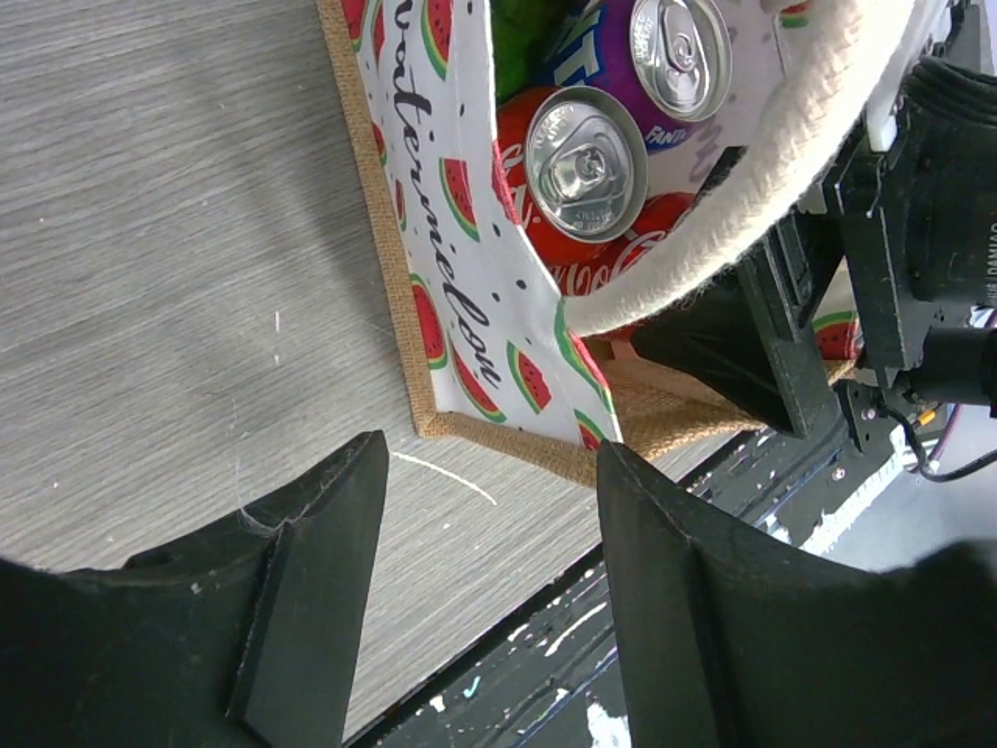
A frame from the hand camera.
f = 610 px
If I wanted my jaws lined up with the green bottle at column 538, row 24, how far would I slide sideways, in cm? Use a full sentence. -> In the left-right direction, the green bottle at column 538, row 24 is displaced from the claw by 1.7 centimetres to the right.
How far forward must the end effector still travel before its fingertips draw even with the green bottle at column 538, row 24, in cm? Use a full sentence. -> The along-axis distance from the fingertips to the green bottle at column 538, row 24 works out to 17.6 centimetres.
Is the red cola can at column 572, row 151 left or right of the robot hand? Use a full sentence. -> Relative to the end effector, the red cola can at column 572, row 151 falls on the right.
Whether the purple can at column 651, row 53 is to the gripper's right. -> yep
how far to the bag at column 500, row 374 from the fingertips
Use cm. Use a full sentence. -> The gap between the jaw tips and the bag at column 500, row 374 is about 7.5 centimetres.
